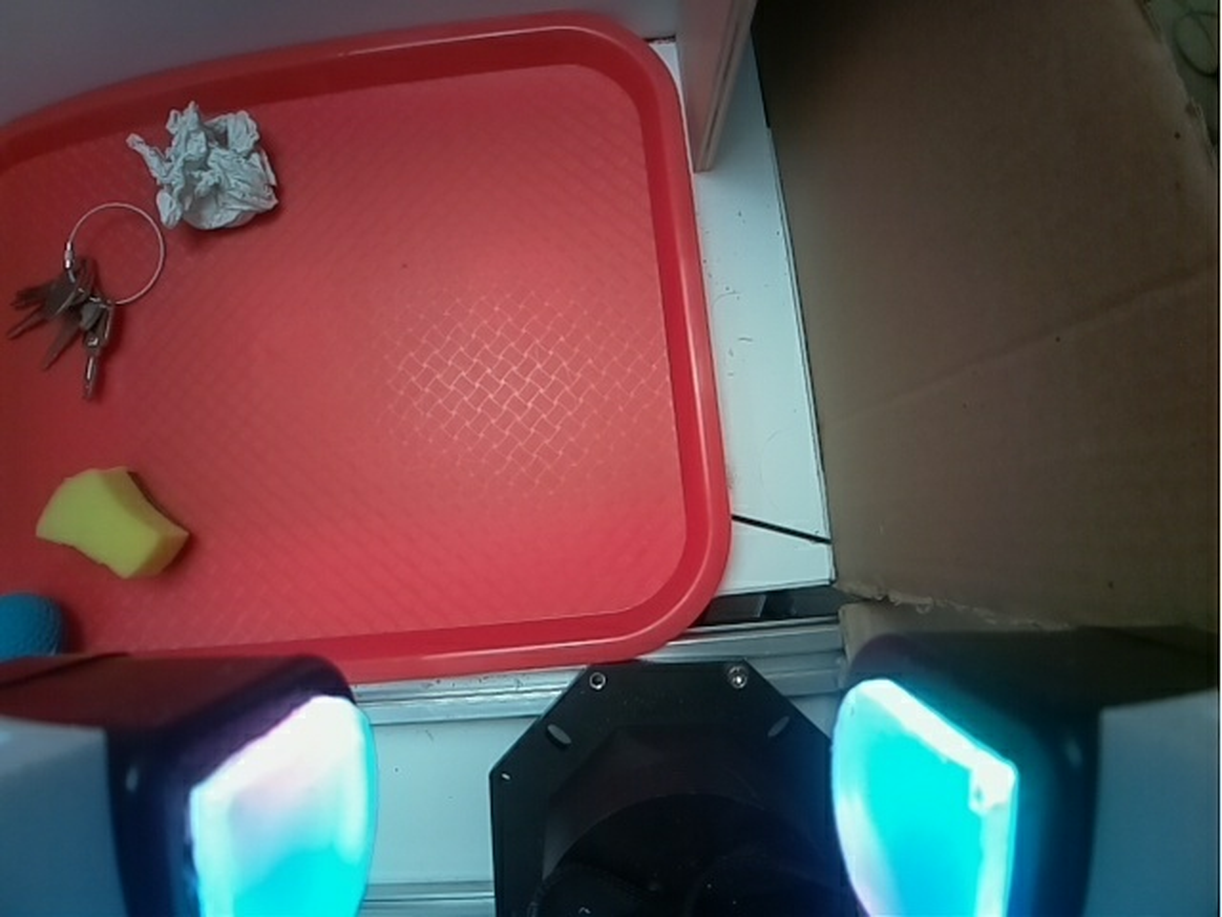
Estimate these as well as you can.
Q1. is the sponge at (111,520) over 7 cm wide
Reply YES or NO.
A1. NO.

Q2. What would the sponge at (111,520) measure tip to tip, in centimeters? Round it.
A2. Approx. 6 cm.

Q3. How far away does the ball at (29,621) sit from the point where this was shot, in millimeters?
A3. Approx. 296 mm.

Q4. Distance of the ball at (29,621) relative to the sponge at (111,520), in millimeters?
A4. Approx. 81 mm.

